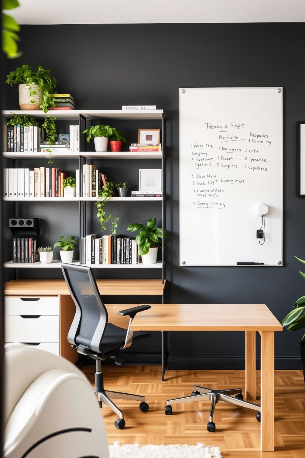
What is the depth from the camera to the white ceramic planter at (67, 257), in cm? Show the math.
Edges: (59, 253), (73, 253)
True size parallel to the image plane ≈ 12.7 cm
Apparent size = 73 - 59 = 14 px
Focal length ≈ 410 px
Distance from the camera = focal length × true size / apparent size = 410 × 12.7 / 14 = 371.9 cm
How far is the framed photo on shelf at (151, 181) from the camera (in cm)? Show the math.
Edges: (138, 180), (161, 180)
True size parallel to the image plane ≈ 21.2 cm
Apparent size = 161 - 138 = 23 px
Distance from the camera = focal length × true size / apparent size = 410 × 21.2 / 23 = 377.9 cm
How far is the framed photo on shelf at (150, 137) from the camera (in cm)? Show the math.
Edges: (138, 137), (160, 137)
True size parallel to the image plane ≈ 20.0 cm
Apparent size = 160 - 138 = 22 px
Distance from the camera = focal length × true size / apparent size = 410 × 20.0 / 22 = 372.7 cm
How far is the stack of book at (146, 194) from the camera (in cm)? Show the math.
Edges: (131, 194), (162, 194)
True size parallel to the image plane ≈ 27.1 cm
Apparent size = 162 - 131 = 31 px
Distance from the camera = focal length × true size / apparent size = 410 × 27.1 / 31 = 358.4 cm
